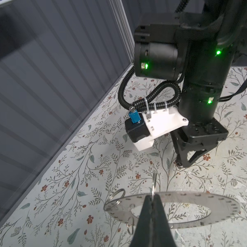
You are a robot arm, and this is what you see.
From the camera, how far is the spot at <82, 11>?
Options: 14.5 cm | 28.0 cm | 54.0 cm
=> 54.0 cm
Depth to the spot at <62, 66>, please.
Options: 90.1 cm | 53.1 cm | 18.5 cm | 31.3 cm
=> 53.1 cm
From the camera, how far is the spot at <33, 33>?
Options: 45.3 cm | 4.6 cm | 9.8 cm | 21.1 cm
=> 45.3 cm
